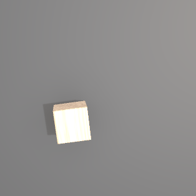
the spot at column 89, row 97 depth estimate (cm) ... 30.9
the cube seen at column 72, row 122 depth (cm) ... 28.1
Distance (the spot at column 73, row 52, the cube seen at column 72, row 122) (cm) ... 6.6
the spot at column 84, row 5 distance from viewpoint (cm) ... 29.4
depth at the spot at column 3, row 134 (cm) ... 30.6
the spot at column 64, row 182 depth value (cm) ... 32.1
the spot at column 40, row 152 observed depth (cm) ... 31.3
